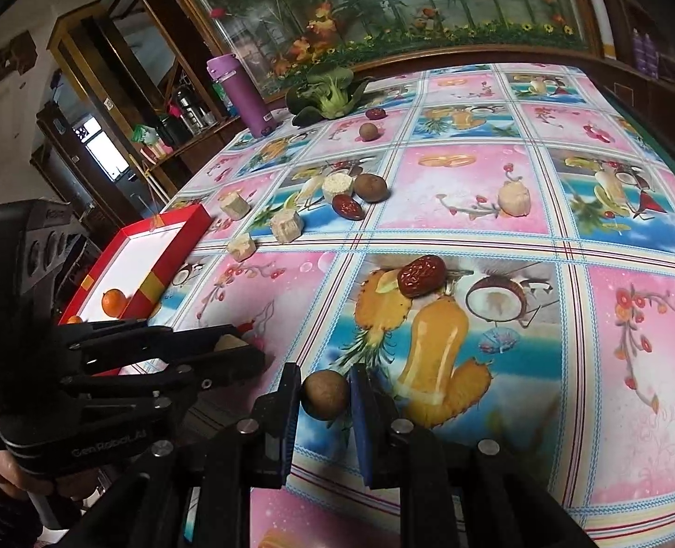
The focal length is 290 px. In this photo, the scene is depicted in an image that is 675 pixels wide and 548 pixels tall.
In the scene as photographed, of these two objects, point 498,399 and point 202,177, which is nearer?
point 498,399

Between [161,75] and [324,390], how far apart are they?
261.4cm

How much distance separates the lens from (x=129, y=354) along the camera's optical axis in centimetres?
13.1

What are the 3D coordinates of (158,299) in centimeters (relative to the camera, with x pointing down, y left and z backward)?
(2.4, 18.9, -26.0)

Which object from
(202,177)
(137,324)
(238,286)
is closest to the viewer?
(137,324)

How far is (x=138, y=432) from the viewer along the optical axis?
6.9 centimetres

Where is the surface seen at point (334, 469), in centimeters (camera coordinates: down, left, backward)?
(8.2, 0.1, -10.1)

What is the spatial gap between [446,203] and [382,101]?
0.346 m

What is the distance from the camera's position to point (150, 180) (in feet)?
5.817

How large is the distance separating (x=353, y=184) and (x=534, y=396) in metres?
0.206

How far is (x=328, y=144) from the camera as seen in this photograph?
1.171 ft

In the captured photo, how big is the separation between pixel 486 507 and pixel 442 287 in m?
0.117

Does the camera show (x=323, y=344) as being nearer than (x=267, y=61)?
Yes

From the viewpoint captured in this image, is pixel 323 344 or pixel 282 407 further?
pixel 323 344

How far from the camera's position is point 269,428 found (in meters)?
0.076

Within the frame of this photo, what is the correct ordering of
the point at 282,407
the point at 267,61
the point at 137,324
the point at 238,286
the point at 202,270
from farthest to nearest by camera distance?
the point at 267,61 → the point at 202,270 → the point at 238,286 → the point at 137,324 → the point at 282,407

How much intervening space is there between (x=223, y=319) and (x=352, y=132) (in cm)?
30.0

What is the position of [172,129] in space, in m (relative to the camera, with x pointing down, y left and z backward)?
(-0.932, 1.010, -1.413)

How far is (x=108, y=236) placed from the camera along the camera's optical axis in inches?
121.99

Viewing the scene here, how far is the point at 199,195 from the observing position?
1.469 ft

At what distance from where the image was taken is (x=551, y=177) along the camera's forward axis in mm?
171

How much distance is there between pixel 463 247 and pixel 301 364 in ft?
0.379

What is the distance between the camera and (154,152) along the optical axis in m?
1.623
